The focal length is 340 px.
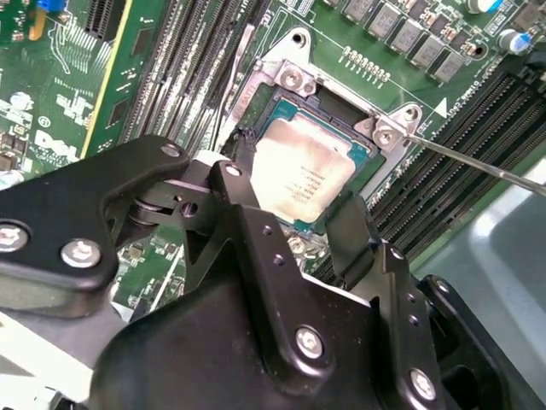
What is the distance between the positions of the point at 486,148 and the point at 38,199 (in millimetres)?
165

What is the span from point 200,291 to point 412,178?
118mm

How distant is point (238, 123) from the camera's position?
0.488 feet

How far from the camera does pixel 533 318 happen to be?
0.415 feet

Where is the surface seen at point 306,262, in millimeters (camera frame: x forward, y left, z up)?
(190, -19, -34)

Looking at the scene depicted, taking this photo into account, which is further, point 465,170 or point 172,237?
point 172,237

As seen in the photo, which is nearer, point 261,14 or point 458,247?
point 261,14

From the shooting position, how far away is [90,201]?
7.3 centimetres

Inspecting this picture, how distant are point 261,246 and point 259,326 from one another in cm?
1.9

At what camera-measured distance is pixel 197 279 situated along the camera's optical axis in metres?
0.101

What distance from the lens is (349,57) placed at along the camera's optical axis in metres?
0.133

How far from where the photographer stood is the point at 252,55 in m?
0.134

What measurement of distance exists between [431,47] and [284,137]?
6.4 centimetres

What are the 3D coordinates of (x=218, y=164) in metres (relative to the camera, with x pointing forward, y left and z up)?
(0.112, 0.018, 0.013)

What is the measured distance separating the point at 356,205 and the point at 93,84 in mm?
125

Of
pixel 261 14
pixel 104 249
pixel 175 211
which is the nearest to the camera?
pixel 104 249

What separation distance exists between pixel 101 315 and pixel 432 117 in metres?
0.141

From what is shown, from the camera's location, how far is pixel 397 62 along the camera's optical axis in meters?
0.133

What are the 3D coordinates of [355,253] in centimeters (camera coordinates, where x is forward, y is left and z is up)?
(12.7, -3.1, -1.9)

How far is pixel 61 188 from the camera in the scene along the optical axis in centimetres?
7.3

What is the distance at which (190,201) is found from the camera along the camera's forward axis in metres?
0.104

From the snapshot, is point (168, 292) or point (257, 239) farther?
point (168, 292)

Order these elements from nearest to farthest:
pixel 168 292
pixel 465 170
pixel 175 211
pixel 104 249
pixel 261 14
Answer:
pixel 104 249, pixel 175 211, pixel 261 14, pixel 465 170, pixel 168 292
